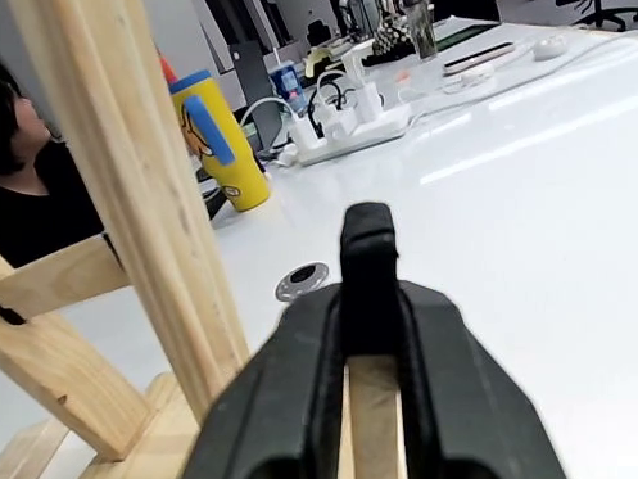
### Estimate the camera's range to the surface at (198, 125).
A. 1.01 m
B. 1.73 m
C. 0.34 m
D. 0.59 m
D

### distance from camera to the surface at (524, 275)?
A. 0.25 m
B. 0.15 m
A

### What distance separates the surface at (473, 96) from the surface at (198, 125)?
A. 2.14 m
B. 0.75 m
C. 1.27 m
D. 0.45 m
D

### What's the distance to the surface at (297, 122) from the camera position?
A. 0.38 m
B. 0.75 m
B

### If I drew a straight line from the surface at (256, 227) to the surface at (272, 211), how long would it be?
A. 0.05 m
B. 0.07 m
A

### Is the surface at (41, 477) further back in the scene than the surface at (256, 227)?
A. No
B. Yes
A

